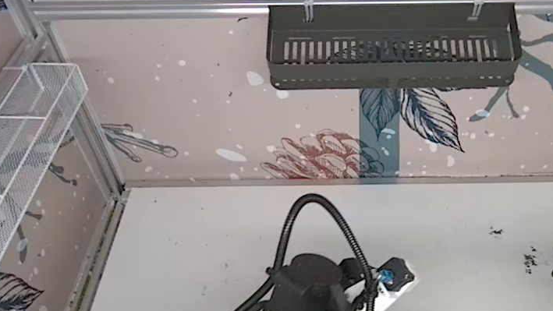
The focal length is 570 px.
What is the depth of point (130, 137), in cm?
118.8
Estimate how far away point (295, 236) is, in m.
0.590
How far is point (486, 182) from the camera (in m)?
1.264
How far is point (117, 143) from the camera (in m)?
1.205
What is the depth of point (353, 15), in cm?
94.8
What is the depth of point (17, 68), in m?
0.912
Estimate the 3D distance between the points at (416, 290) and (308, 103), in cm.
59.2
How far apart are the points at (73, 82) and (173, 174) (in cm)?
38.6
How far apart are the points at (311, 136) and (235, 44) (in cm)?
24.8
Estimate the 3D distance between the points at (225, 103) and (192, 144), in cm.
13.5
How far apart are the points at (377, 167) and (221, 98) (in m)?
0.363
